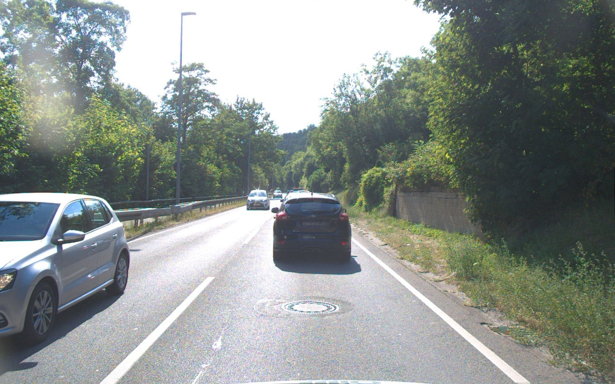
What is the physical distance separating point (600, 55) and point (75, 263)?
9.83 m

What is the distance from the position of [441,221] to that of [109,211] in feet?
39.5

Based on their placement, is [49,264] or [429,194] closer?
[49,264]

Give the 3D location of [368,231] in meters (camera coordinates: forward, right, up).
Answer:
(19.66, 2.13, -1.54)

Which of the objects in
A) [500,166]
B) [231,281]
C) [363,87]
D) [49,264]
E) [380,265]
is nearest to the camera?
[49,264]

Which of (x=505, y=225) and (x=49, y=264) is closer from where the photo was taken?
(x=49, y=264)

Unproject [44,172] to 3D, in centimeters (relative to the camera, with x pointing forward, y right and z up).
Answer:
(1713, -888, 52)

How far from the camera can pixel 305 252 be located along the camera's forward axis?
37.0 ft

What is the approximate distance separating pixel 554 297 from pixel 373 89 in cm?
4594

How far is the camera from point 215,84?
56220 mm

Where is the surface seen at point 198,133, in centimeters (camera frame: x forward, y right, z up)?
(5689, -1259, 577)

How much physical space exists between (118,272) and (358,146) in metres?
44.4

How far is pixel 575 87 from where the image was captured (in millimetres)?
11515

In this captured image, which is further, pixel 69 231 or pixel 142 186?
pixel 142 186

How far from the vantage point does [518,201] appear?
449 inches

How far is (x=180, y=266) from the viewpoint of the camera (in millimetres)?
10581

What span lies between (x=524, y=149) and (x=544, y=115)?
2.64ft

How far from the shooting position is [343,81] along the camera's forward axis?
51.1 m

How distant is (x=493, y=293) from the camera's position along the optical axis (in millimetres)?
7424

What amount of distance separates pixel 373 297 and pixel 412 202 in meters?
15.5

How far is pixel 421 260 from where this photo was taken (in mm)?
11395

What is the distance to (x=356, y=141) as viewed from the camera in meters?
49.3

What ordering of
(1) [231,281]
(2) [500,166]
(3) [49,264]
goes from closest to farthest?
(3) [49,264], (1) [231,281], (2) [500,166]
